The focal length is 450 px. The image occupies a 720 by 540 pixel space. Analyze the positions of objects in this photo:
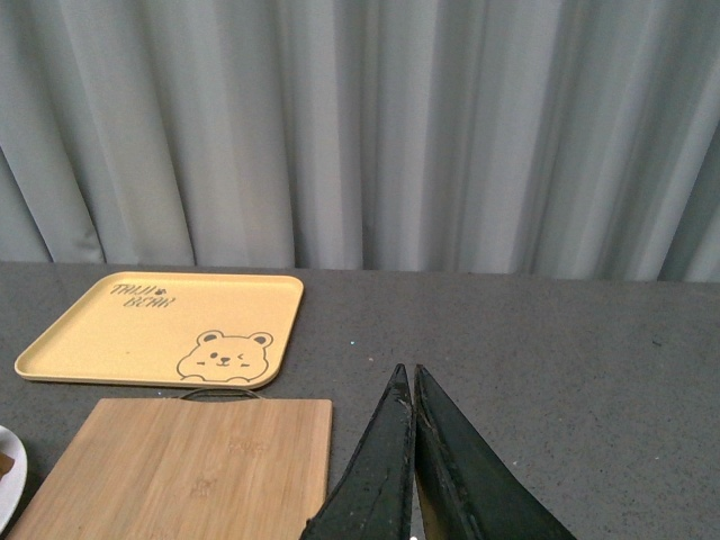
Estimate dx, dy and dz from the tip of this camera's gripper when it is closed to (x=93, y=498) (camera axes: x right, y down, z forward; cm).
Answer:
(-23.0, 16.4, 26.9)

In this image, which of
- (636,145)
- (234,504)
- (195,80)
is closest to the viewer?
(234,504)

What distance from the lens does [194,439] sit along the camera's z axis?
1.378ft

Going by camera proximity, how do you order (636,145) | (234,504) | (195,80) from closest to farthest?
(234,504) → (195,80) → (636,145)

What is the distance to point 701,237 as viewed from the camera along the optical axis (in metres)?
0.669

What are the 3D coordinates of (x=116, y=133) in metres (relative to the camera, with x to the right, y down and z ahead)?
(-0.331, -0.193, 0.603)

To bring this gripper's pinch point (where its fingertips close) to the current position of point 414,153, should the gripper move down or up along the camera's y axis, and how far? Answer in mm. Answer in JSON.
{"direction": "up", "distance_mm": 196}

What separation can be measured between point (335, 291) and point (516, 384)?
293mm

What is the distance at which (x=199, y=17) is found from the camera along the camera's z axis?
1.757 feet

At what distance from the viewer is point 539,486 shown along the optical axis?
0.392 m

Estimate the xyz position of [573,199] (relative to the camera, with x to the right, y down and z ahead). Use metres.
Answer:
(0.323, -0.115, 0.677)

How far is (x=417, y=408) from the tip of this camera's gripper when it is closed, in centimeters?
1.7

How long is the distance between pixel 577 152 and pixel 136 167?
24.96 inches

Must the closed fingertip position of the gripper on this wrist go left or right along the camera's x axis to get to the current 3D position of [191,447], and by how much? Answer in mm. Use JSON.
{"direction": "left", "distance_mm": 164}

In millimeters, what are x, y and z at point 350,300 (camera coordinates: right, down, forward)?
(-15, 37, 654)

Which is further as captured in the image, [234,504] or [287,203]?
[287,203]

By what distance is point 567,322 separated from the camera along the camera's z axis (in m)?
0.603

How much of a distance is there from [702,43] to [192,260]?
2.544ft

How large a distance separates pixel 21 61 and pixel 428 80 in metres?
0.530

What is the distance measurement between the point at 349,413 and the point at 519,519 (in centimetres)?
42.1

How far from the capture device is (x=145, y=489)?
37.6cm

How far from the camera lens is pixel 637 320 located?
1.992 feet

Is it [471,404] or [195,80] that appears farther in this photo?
[195,80]

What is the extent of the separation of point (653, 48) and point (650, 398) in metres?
0.422

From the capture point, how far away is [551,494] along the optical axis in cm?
38.5

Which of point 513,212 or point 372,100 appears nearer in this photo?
point 372,100

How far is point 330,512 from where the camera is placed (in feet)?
0.199
